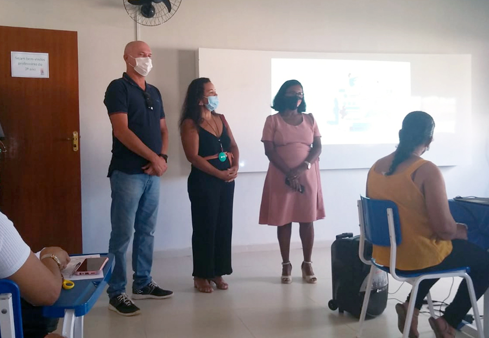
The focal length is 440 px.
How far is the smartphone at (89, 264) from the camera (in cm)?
144.7
